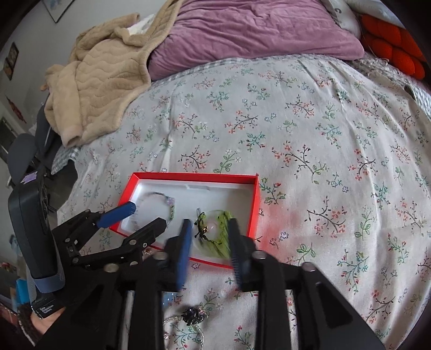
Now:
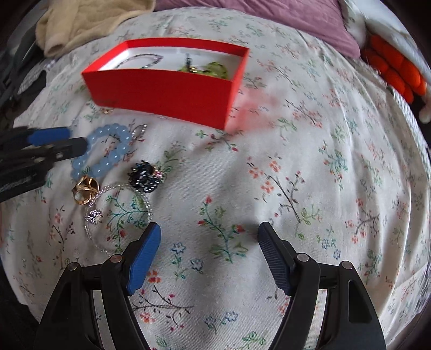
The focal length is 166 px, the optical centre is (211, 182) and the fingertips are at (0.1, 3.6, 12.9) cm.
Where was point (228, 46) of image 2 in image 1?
[235, 177]
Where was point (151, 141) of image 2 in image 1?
[192, 290]
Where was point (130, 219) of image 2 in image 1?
[189, 337]
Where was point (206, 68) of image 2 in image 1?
[217, 225]
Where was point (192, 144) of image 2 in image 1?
[223, 291]
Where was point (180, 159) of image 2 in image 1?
[216, 304]
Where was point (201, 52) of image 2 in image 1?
[210, 187]
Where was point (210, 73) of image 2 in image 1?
[224, 230]
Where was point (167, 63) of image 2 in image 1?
[181, 208]
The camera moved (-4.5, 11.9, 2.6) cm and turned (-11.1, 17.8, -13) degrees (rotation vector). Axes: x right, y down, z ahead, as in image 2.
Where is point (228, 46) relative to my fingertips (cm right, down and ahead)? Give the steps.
In image 1: (235, 177)
Lens distortion: too large to triangulate
Depth by eye ≈ 14.4 cm
Right of the camera ≈ 2.0 cm
Down from the camera ≈ -15.7 cm
From the fingertips = (right, down, depth) - fingertips = (2.0, -15.7, 14.4) - (0.1, 3.6, 12.9) = (1.9, -19.3, 1.5) cm
Between the fingers? no
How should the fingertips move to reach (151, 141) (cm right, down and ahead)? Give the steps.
In image 1: (192, 290)
Lens distortion: too large to triangulate
Depth by eye ≈ 14.5 cm
Right of the camera ≈ -5.5 cm
Down from the camera ≈ -3.8 cm
From the fingertips = (right, down, depth) - fingertips = (-5.5, -3.8, 14.5) - (0.1, 3.6, 12.9) = (-5.6, -7.4, 1.6) cm
Between the fingers? no
